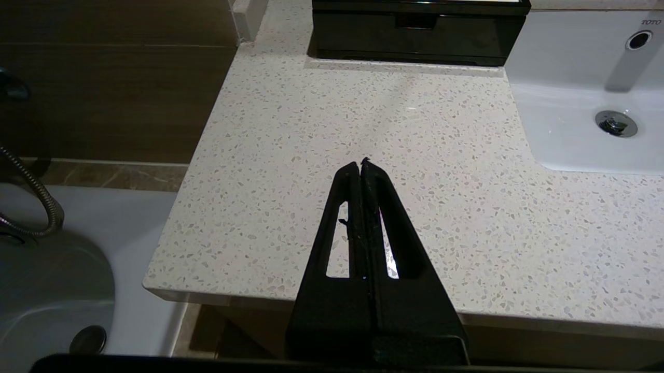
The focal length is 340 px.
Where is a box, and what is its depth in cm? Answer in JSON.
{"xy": [417, 31], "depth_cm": 35.2}
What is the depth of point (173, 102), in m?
0.505
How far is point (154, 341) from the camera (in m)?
0.441
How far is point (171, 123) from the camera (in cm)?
54.4
